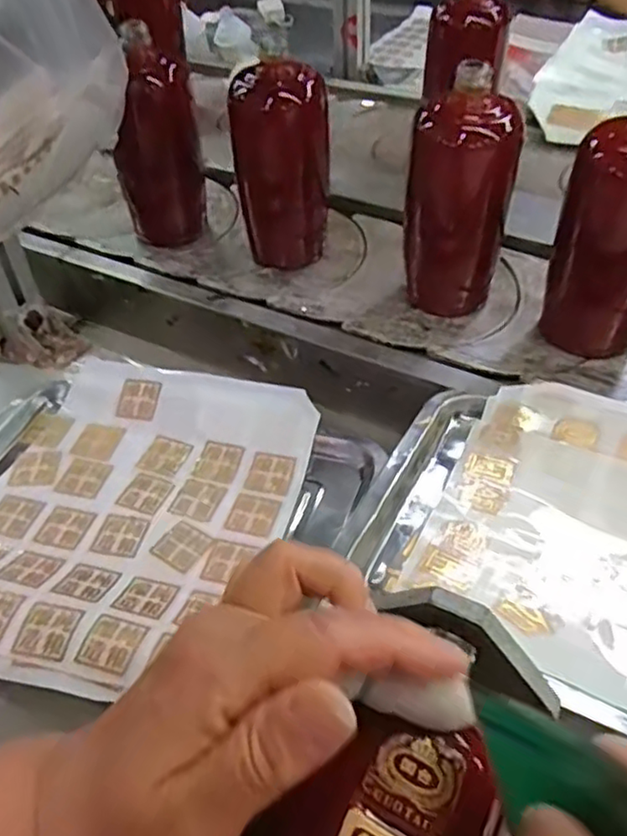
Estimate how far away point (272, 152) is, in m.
0.56
